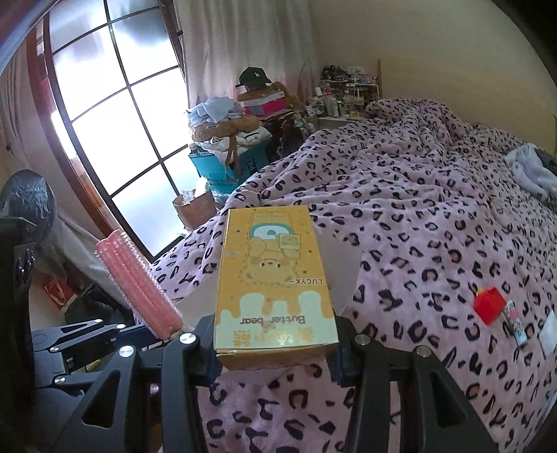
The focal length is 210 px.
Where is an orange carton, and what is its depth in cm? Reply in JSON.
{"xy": [275, 316], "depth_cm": 7.6}
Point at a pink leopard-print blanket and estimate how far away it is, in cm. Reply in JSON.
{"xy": [413, 184], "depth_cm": 53.0}
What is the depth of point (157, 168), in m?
1.183
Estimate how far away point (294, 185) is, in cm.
63.4
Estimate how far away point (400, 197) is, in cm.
50.5
